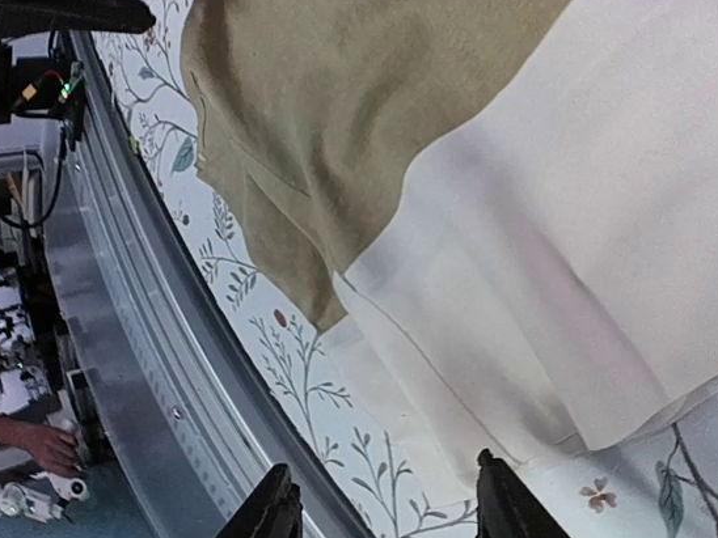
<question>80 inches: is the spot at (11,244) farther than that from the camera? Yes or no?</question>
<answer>No.</answer>
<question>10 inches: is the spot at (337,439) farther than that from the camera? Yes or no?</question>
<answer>No.</answer>
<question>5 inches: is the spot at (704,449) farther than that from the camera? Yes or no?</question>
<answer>No.</answer>
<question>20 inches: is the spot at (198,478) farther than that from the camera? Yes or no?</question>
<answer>No.</answer>
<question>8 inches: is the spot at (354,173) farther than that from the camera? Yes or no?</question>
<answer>No.</answer>
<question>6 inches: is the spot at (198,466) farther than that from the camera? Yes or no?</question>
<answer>Yes.</answer>
